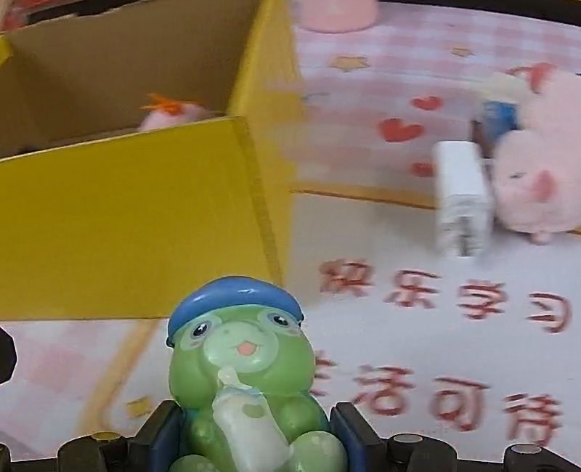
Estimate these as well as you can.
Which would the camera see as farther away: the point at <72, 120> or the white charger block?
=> The point at <72, 120>.
